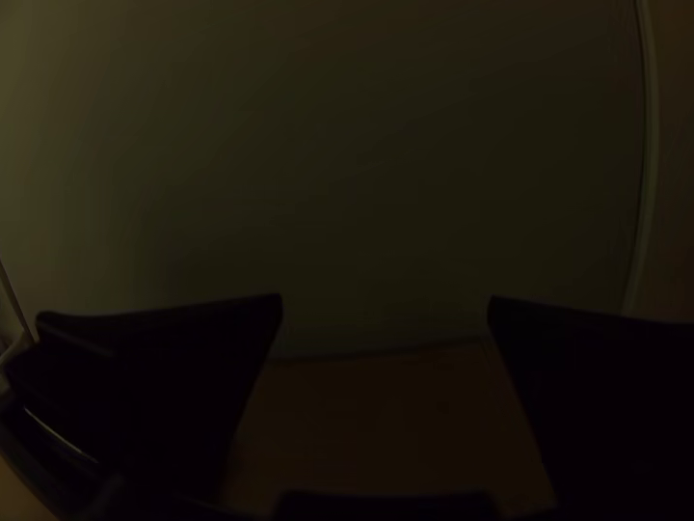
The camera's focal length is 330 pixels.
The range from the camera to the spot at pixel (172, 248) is 21 in.
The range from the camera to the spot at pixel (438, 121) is 17 in.
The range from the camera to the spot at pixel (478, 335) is 23 in.
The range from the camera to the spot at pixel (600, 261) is 20 in.
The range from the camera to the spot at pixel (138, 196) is 20 in.
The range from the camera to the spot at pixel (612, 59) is 14 in.
